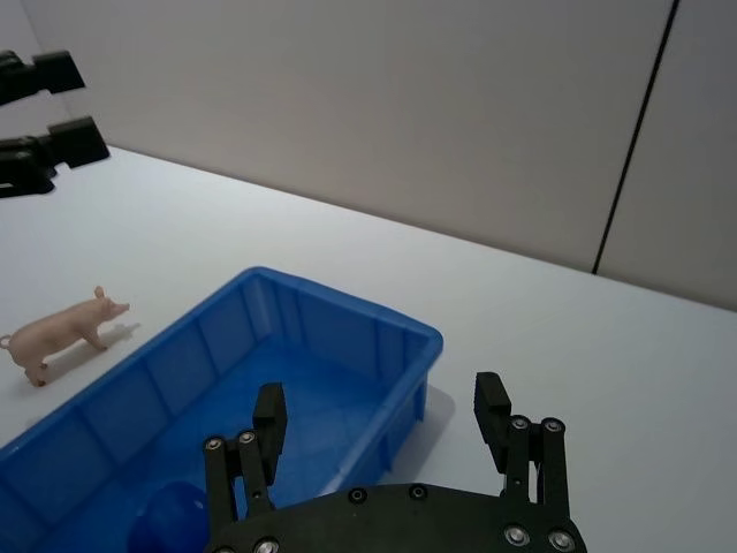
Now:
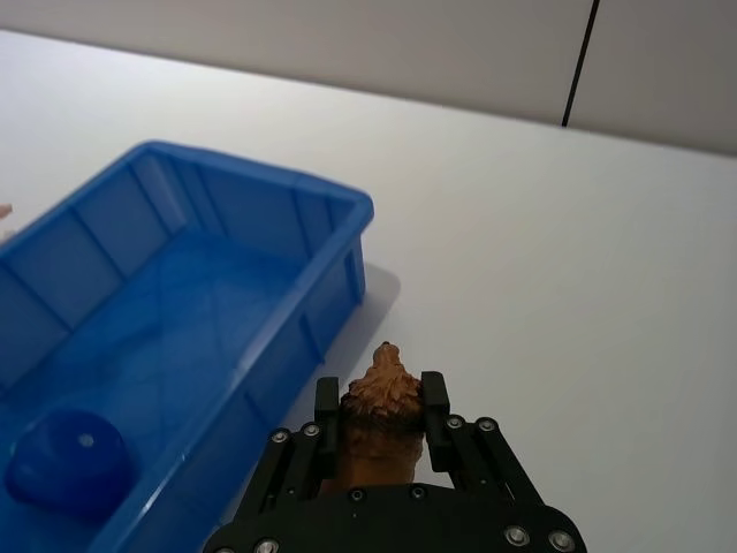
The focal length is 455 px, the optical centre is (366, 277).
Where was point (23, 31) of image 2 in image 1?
[135, 149]
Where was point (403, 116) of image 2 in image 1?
[455, 251]
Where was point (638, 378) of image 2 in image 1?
[668, 513]
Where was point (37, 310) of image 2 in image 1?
[155, 400]
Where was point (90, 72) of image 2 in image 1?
[188, 187]
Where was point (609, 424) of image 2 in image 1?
out of view
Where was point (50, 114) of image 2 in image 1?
[154, 222]
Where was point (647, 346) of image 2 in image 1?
[675, 483]
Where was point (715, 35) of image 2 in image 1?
[721, 217]
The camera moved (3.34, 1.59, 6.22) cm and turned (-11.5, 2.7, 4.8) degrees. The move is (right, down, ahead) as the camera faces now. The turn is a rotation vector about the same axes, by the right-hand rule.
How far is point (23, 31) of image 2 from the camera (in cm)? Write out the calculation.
In image 1: (135, 149)
Lens distortion: small
Without the rotation = (135, 149) rotated by (11.5, -2.7, -4.8) degrees = (72, 62)
Parallax in x = 72 - 23 = 49 px
Pixels from centre = 72 - 366 = -294 px
Depth = (focal length * move right - pixels from centre * move ahead) / parallax = (455 * 3.34 - (-294) * 6.22) / 49 = (1519.7 - (-1828.68)) / 49 = 3348.38 / 49 = 68.3 cm
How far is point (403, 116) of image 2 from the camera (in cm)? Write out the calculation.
In image 1: (455, 251)
Lens distortion: small
Without the rotation = (455, 251) rotated by (11.5, -2.7, -4.8) degrees = (429, 151)
Parallax in y = 151 - 116 = 35 px
Pixels from centre = 151 - 277 = -126 px
Depth = (focal length * move down - pixels from centre * move ahead) / parallax = (455 * 1.59 - (-126) * 6.22) / 35 = (723.45 - (-783.72)) / 35 = 1507.17 / 35 = 43.1 cm
